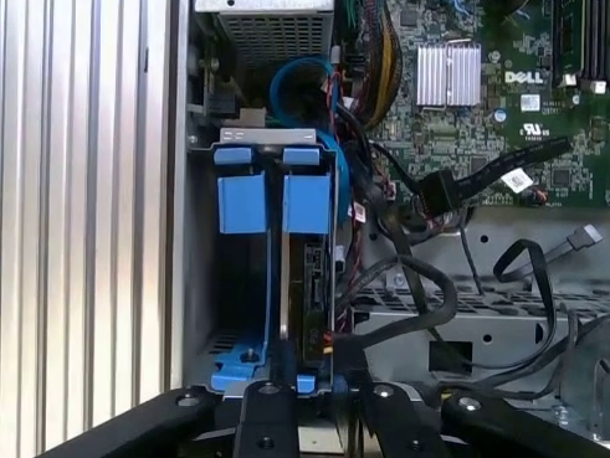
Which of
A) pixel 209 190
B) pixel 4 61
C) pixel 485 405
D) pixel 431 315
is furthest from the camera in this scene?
pixel 4 61

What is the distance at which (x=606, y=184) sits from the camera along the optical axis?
0.356 meters

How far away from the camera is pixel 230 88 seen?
0.258m

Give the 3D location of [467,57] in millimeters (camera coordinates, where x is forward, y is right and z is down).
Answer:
(343, 113, -120)

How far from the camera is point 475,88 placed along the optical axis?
1.129 feet

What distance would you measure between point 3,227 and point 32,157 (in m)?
0.063

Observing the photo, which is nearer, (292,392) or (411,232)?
(292,392)

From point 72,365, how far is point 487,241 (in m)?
0.339

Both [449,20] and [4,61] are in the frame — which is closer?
[449,20]

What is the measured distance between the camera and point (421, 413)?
0.110 metres

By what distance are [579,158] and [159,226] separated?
315 mm

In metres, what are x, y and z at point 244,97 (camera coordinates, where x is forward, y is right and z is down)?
(0.285, -0.036, -0.078)

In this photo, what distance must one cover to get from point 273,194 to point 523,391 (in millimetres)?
172

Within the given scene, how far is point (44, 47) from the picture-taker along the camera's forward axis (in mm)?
379

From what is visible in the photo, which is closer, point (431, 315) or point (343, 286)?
point (431, 315)

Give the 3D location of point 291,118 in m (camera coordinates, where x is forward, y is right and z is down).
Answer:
(0.282, -0.008, -0.064)

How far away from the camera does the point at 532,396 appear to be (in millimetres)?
264

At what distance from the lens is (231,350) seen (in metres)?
0.270

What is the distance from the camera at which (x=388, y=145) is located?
1.163 ft

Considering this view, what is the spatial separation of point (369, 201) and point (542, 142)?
0.171m

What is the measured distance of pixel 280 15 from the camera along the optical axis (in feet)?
0.701

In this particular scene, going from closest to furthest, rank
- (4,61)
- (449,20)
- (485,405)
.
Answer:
(485,405) → (449,20) → (4,61)

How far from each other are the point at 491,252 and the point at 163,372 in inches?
10.65
